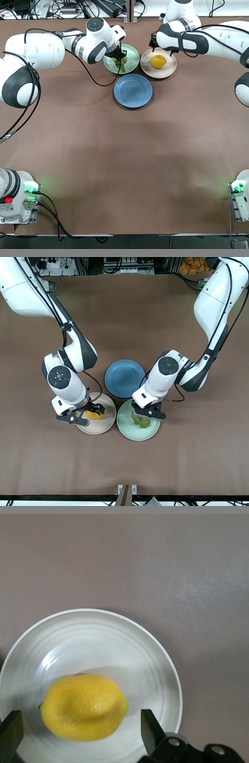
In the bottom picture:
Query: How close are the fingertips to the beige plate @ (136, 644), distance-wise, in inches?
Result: Distance is 3.5 in.
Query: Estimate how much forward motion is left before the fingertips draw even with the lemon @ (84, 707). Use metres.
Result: Roughly 0.008 m ahead of the tips.
